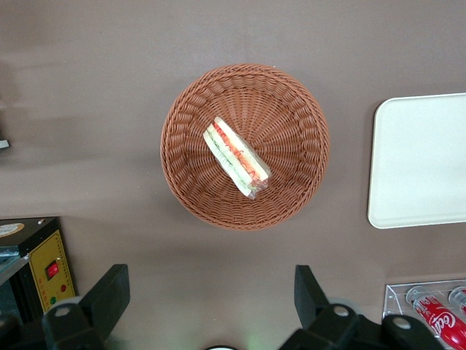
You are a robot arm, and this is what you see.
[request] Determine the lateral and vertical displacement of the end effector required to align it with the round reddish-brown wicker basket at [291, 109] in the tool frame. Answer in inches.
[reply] 4.6 inches to the right and 4.6 inches up
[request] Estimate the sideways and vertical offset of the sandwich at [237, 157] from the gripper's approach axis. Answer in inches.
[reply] 0.7 inches to the right and 1.5 inches up
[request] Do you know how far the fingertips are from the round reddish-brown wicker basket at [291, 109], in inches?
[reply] approximately 16.0 inches
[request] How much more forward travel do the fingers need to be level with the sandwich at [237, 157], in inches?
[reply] approximately 11.9 inches
